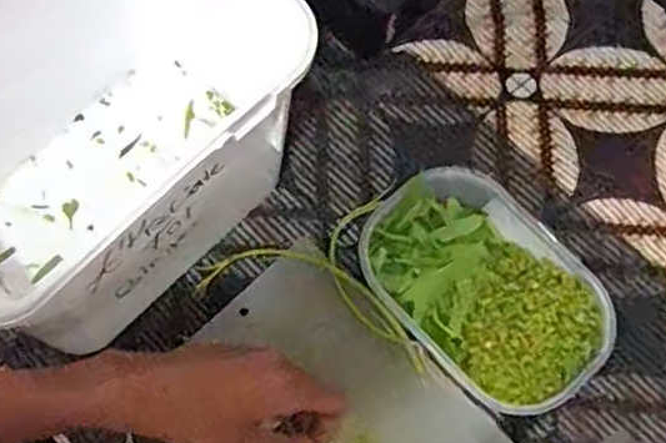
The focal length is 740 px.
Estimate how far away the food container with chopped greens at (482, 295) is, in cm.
57.6
